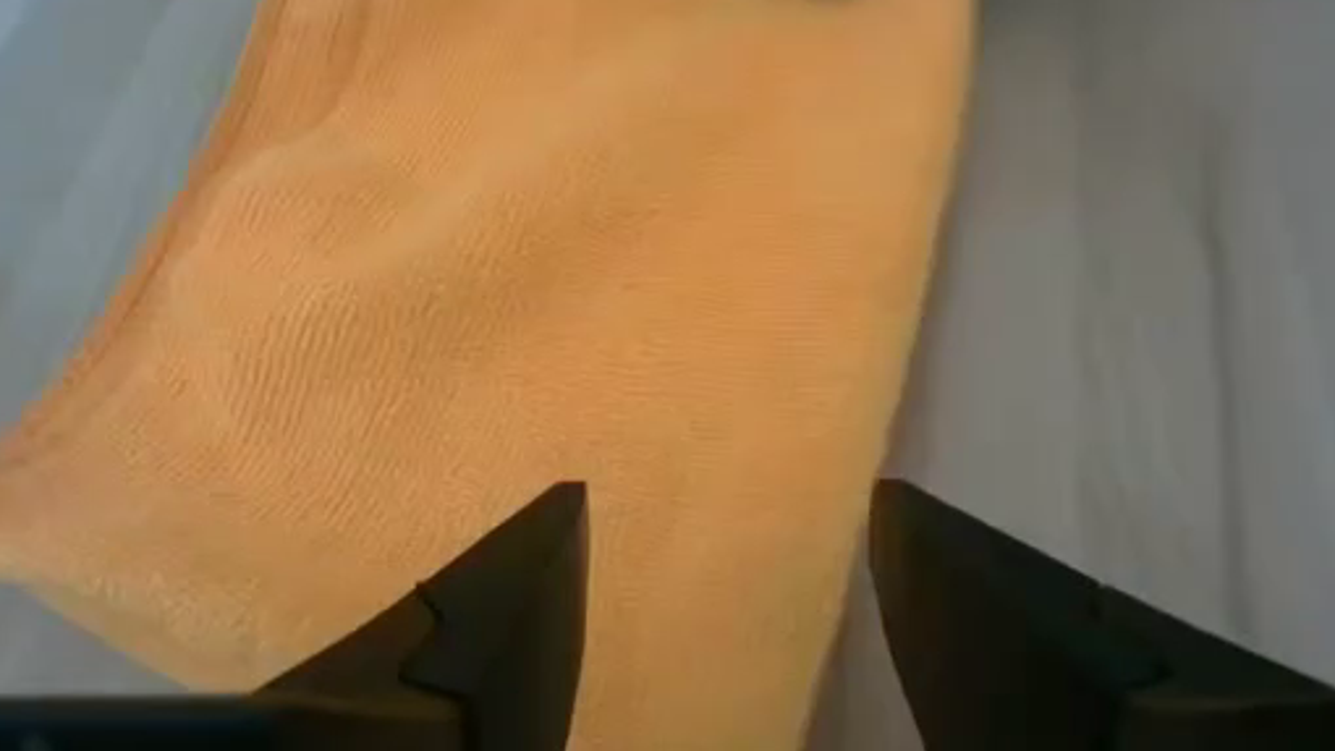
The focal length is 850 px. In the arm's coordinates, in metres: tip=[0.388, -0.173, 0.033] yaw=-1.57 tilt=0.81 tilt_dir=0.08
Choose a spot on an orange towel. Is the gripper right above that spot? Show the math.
Orange towel: at (535, 260)
Spot straight below the gripper: (734, 588)
Error right in the picture: about -0.038 m
Error up in the picture: about 0.067 m
Picture right, in the arm's axes = (cos(yaw), sin(yaw)) = (cos(-1.57), sin(-1.57)) = (0.001, -1.000)
Picture up, in the arm's axes = (-sin(yaw), cos(yaw)) = (1.000, 0.001)
Move = error right * picture right + error up * picture up = -0.038 * (0.001, -1.000) + 0.067 * (1.000, 0.001) = (0.067, 0.038) m
New position = tip + move = (0.388, -0.173) + (0.067, 0.038) = (0.455, -0.135) m
Distance to move = sqrt(0.067^2 + 0.038^2) = 0.077 m
Lined up (within 0.02 m)? 0.077 >= 0.02, so no
